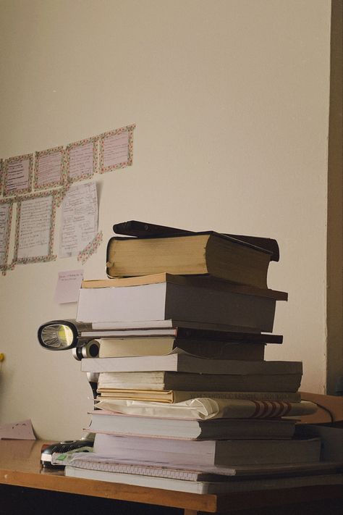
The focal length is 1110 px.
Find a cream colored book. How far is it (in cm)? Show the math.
Position in the image: (211, 409)
Endpoints: (96, 405), (315, 409)
Size in pixels = √((315 - 96)² + (409 - 405)²) = 219 px
Physical size ≈ 29.8 cm
Distance from the camera = focal length × physical size / size in pixels = 1110 × 29.8 / 219 = 151.0 cm
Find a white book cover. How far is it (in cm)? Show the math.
Position in the image: (189, 366)
Endpoints: (81, 363), (300, 368)
Size in pixels = √((300 - 81)² + (368 - 363)²) = 219 px
Physical size ≈ 30.5 cm
Distance from the camera = focal length × physical size / size in pixels = 1110 × 30.5 / 219 = 154.6 cm
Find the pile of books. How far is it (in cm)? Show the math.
Position in the image: (191, 368)
Endpoints: (154, 227), (226, 490)
Size in pixels = √((226 - 154)² + (490 - 227)²) = 273 px
Physical size ≈ 37.9 cm
Distance from the camera = focal length × physical size / size in pixels = 1110 × 37.9 / 273 = 154.1 cm
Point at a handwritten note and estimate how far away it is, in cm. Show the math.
Position in the image: (78, 219)
Endpoints: (69, 256), (86, 183)
Size in pixels = √((86 - 69)² + (256 - 183)²) = 75 px
Physical size ≈ 17.6 cm
Distance from the camera = focal length × physical size / size in pixels = 1110 × 17.6 / 75 = 260.5 cm
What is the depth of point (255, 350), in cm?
164.7
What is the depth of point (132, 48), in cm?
253.2
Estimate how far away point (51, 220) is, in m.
2.70
